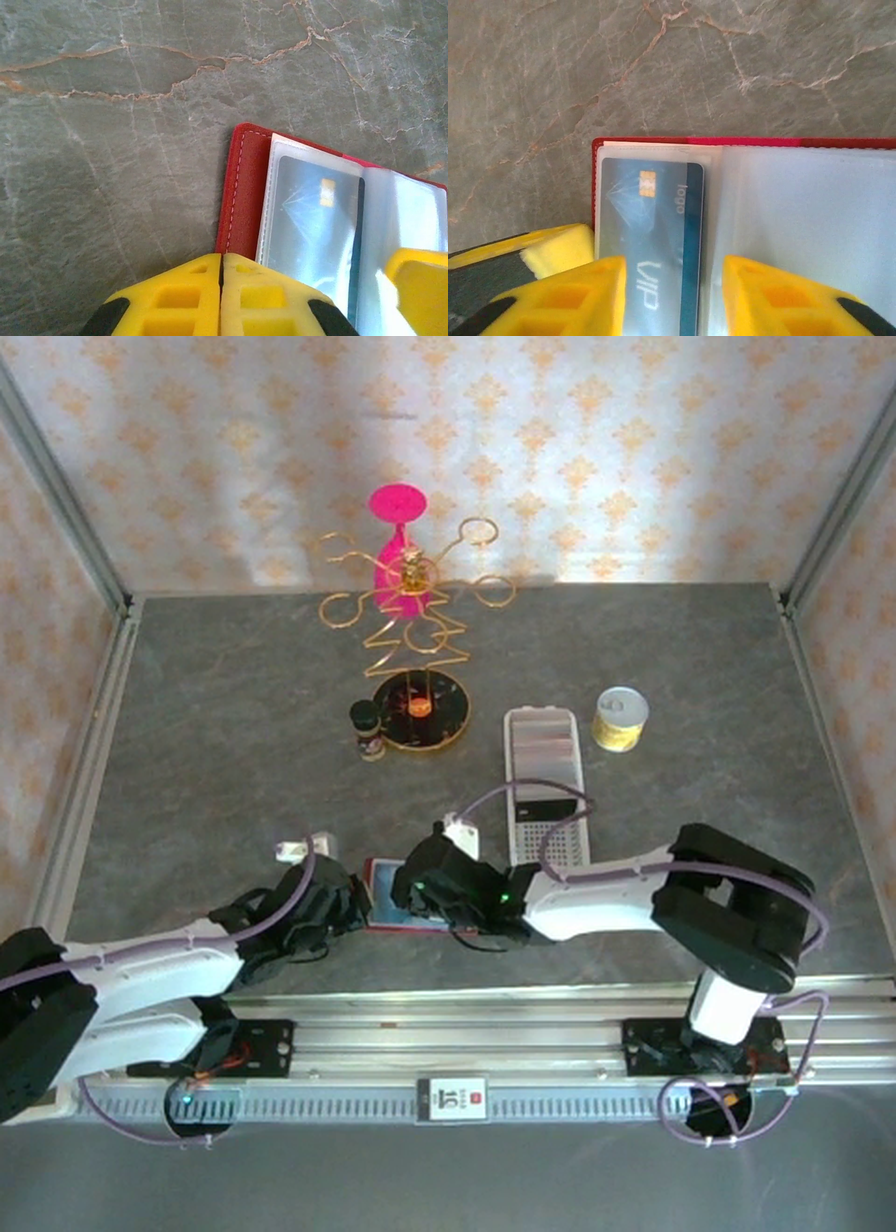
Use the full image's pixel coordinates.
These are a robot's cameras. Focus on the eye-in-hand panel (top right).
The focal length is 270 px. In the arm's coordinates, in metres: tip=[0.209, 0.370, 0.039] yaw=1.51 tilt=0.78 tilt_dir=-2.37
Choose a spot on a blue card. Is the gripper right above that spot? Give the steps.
Blue card: pixel (651, 224)
Going straight down, the gripper lands at: (694, 260)
Error right in the picture ~ -0.020 m
Error up in the picture ~ 0.012 m
Picture right, in the arm's axes = (cos(yaw), sin(yaw)) = (cos(1.51), sin(1.51)) = (0.061, 0.998)
Picture up, in the arm's axes = (-sin(yaw), cos(yaw)) = (-0.998, 0.061)
Move = error right * picture right + error up * picture up = -0.020 * (0.061, 0.998) + 0.012 * (-0.998, 0.061) = (-0.013, -0.019) m
Target = tip + move = (0.209, 0.370) + (-0.013, -0.019) = (0.196, 0.351) m
Length of the move = sqrt((-0.013)**2 + (-0.019)**2) = 0.023 m
Lined up (within 0.02 m)? 0.023 >= 0.02, so no
